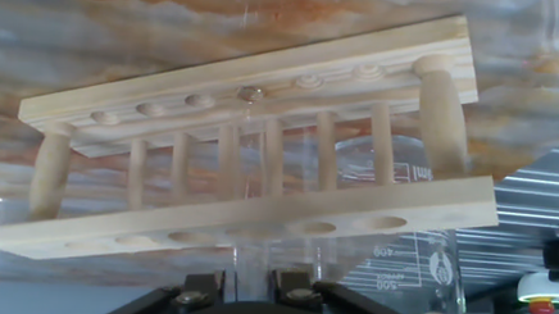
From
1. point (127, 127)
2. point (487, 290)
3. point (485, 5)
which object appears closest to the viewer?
point (485, 5)

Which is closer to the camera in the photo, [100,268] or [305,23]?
[305,23]

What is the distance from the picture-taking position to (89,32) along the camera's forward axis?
0.257 m

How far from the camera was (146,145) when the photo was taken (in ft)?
1.124

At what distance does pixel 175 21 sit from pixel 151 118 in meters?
0.080

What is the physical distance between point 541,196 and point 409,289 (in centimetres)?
21.7

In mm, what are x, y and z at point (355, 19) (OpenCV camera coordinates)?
(33, -59, 249)

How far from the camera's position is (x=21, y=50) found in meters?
0.271

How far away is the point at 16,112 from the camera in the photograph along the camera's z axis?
332 mm

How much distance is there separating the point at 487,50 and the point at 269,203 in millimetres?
132

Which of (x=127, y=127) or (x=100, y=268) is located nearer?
(x=127, y=127)

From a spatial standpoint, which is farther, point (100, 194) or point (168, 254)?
point (168, 254)

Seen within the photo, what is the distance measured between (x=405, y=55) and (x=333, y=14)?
0.036m

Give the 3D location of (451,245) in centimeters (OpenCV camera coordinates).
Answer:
(10.0, 5.1, 34.6)

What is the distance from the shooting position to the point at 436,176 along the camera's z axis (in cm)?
23.0

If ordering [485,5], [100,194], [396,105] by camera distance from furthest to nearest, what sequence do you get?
[100,194] > [396,105] > [485,5]

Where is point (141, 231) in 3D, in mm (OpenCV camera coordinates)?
(-62, 33, 260)

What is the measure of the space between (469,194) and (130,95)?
17.2 centimetres

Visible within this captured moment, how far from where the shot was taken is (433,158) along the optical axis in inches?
9.19

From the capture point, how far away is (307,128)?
0.353m

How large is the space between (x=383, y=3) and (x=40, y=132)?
23.3 cm

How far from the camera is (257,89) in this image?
0.922 feet

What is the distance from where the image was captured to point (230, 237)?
238 millimetres
